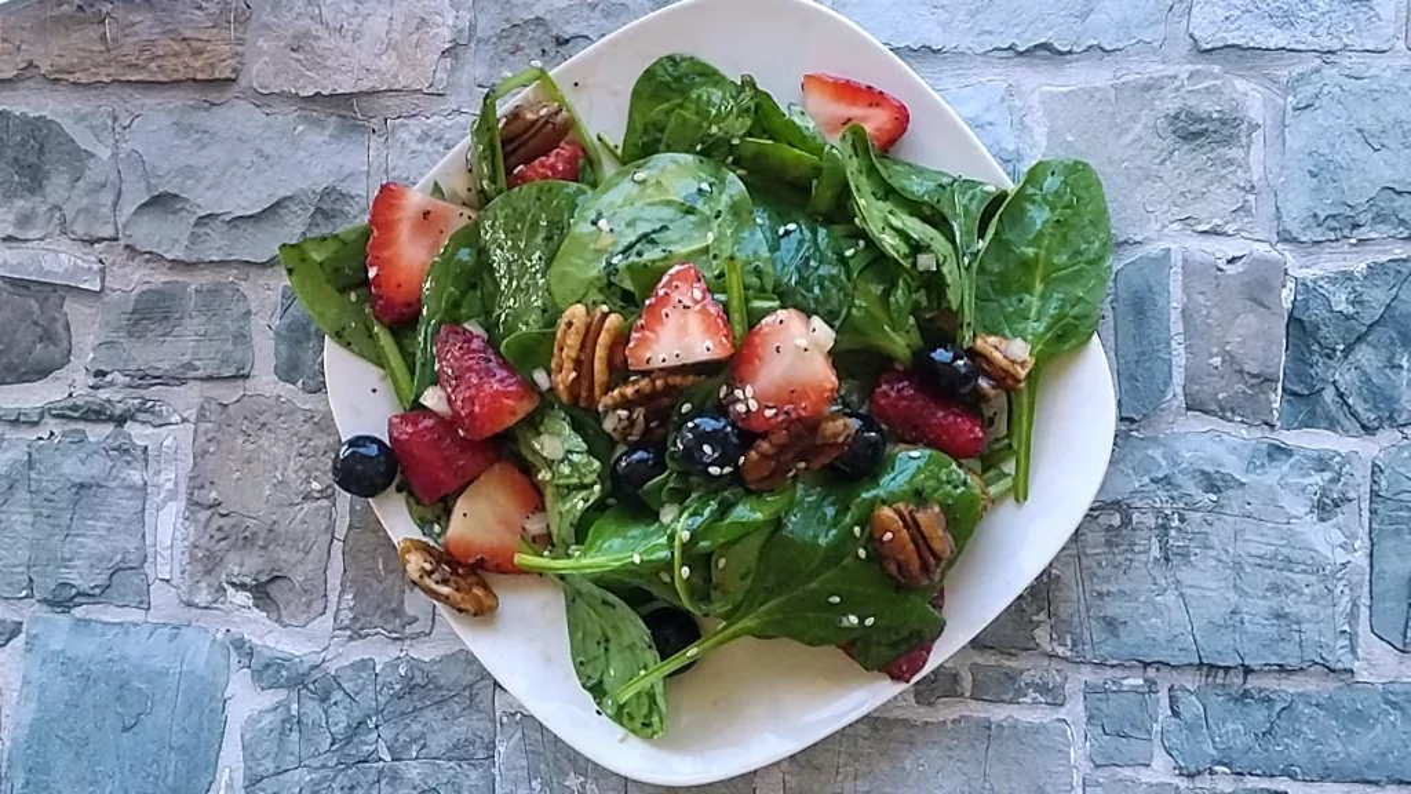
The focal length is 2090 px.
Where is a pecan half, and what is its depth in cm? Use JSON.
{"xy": [795, 451], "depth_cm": 49.0}
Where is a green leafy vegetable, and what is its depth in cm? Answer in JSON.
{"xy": [1046, 279], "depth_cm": 51.1}
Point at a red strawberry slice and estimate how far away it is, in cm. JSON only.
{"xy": [405, 247], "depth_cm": 52.9}
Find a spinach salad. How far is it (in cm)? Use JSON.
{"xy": [708, 365], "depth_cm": 49.5}
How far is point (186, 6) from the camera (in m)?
0.571
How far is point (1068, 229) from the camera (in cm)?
51.2
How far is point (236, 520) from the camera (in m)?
0.561
